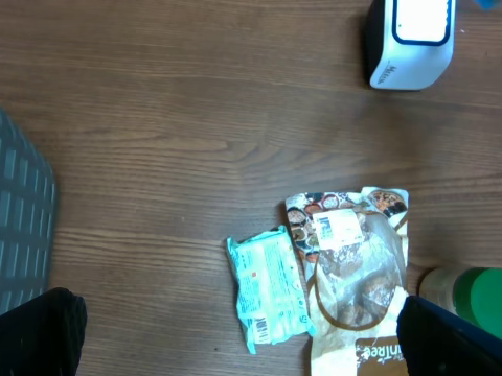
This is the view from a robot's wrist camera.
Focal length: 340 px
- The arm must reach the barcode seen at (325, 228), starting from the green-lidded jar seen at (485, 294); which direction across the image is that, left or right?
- left
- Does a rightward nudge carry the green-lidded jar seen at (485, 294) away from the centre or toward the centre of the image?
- away from the centre
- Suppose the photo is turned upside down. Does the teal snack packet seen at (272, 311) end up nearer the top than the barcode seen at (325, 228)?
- yes
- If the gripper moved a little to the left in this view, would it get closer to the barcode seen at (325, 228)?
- no
